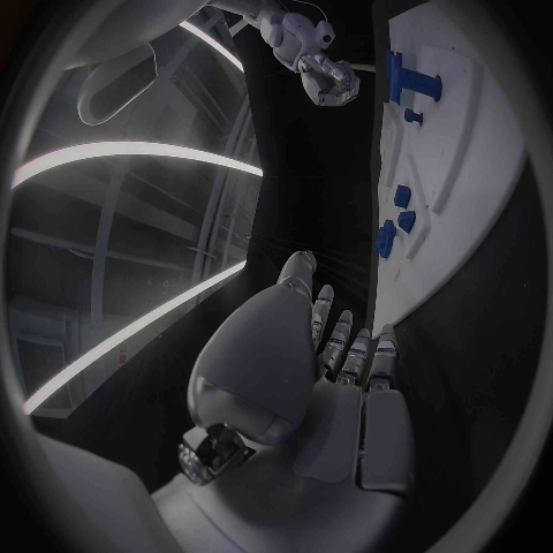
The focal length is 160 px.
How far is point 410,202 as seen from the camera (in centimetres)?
13.0

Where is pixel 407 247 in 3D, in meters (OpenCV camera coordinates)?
(0.139, -0.026, 0.135)

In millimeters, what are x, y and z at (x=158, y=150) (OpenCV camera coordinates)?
(-1025, -869, 943)

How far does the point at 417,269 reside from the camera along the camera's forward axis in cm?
12.0

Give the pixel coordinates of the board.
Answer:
(460, 173)

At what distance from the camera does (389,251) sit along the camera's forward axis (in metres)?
0.21

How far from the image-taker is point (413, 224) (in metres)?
0.12

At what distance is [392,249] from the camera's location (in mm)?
206

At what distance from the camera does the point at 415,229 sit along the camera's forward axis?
0.12 meters

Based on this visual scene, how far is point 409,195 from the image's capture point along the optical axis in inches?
5.15

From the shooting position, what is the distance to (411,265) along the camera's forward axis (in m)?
0.14
